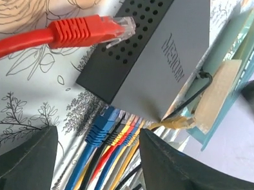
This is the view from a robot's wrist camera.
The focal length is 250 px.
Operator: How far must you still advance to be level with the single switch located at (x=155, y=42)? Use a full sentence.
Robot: Depth-wise, along the approach, the single switch located at (x=155, y=42) lies in front of the fingers by 0.034 m.
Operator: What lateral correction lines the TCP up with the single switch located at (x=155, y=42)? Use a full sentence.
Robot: Measured sideways from the fingers, the position of the single switch located at (x=155, y=42) is 0.032 m right.
